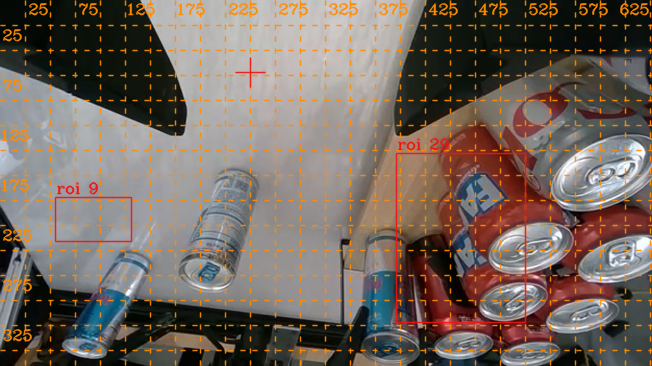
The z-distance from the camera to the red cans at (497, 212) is 221 millimeters.
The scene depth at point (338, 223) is 446 millimeters.
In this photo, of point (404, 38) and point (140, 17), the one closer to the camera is point (140, 17).
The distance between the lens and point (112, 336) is 422 millimeters.
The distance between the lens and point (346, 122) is 352 millimeters.
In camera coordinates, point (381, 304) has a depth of 305 millimeters.
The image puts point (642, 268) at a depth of 231 millimeters.
